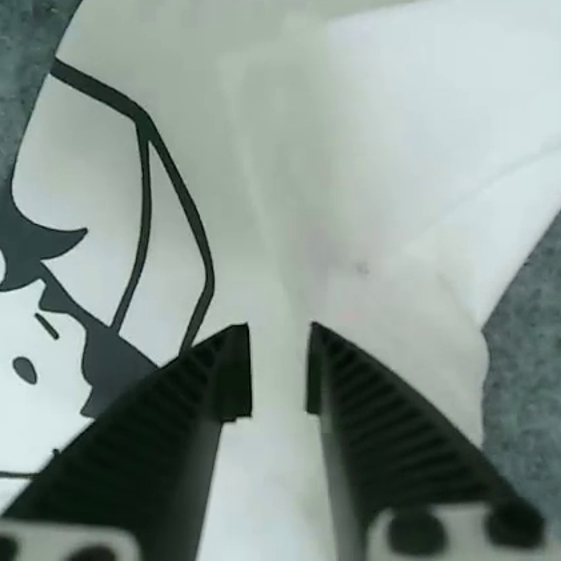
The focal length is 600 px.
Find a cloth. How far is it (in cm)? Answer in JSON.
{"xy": [331, 121], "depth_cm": 14.7}
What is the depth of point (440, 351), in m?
0.158
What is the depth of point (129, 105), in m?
0.150
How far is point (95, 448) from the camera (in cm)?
9.4
